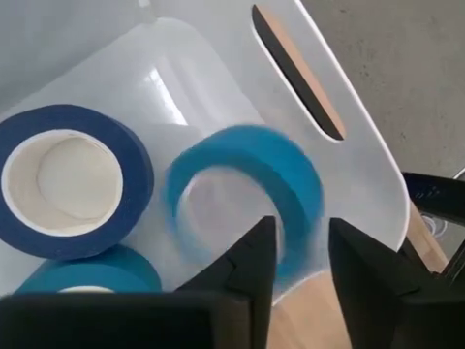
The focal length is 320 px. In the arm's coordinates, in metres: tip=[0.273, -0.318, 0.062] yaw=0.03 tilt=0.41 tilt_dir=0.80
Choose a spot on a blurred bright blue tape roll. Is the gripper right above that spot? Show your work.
Blurred bright blue tape roll: at (244, 198)
Where the gripper would land: (270, 208)
Gap right in the picture ≈ -0.012 m
Gap up in the picture ≈ 0.005 m
Picture right, in the arm's axes = (cos(yaw), sin(yaw)) = (cos(0.03), sin(0.03)) = (1.000, 0.030)
Picture up, in the arm's axes = (-sin(yaw), cos(yaw)) = (-0.030, 1.000)
Move = gap right × picture right + gap up × picture up = -0.012 × (1.000, 0.030) + 0.005 × (-0.030, 1.000) = (-0.012, 0.005) m
Target = tip + move = (0.273, -0.318) + (-0.012, 0.005) = (0.261, -0.313) m
Length of the move = √((-0.012)² + 0.005²) = 0.013 m
Lined up (within 0.02 m)? 0.013 < 0.02, so yes
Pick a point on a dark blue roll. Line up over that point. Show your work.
Dark blue roll: at (60, 179)
Where the gripper would land: (270, 208)
Gap right in the picture ≈ -0.094 m
Gap up in the picture ≈ 0.013 m
Picture right, in the arm's axes = (cos(yaw), sin(yaw)) = (cos(0.03), sin(0.03)) = (1.000, 0.030)
Picture up, in the arm's axes = (-sin(yaw), cos(yaw)) = (-0.030, 1.000)
Move = gap right × picture right + gap up × picture up = -0.094 × (1.000, 0.030) + 0.013 × (-0.030, 1.000) = (-0.094, 0.010) m
Target = tip + move = (0.273, -0.318) + (-0.094, 0.010) = (0.179, -0.308) m
Length of the move = √((-0.094)² + 0.010²) = 0.095 m
Lined up already (within 0.02 m)? 0.095 ≥ 0.02, so no
